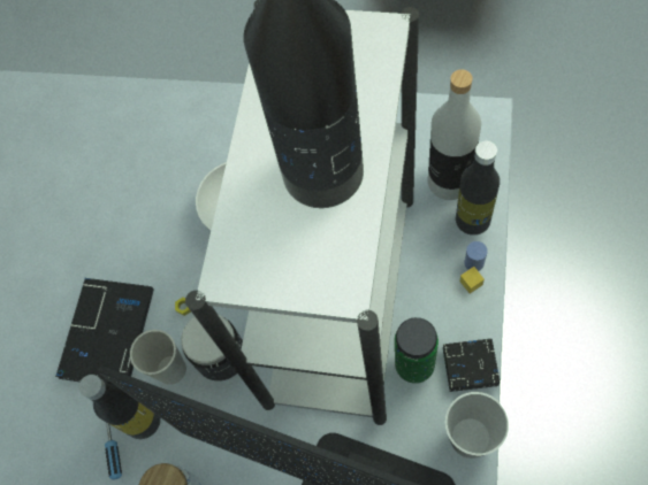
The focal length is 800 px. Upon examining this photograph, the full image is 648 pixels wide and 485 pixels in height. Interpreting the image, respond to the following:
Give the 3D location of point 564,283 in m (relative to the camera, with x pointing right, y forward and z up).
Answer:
(0.604, 1.999, -0.103)

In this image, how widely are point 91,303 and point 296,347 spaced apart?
47.0 cm

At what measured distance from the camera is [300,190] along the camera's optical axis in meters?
0.815

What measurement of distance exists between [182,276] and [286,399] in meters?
0.286

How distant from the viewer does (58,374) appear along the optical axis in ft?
4.246

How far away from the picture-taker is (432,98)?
1459 millimetres

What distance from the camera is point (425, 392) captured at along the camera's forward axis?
124.3 centimetres

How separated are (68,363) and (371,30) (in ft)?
2.441

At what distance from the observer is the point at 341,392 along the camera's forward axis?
1.241 m

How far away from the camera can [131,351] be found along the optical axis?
1.203 m

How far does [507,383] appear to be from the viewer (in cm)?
191.1

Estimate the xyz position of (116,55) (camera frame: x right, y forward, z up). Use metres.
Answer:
(-0.621, 2.412, 0.560)

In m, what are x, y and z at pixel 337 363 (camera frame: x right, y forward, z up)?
(0.018, 1.017, -0.155)

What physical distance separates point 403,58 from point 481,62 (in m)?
1.454

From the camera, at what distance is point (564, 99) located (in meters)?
2.213

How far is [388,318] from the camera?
1.282 metres
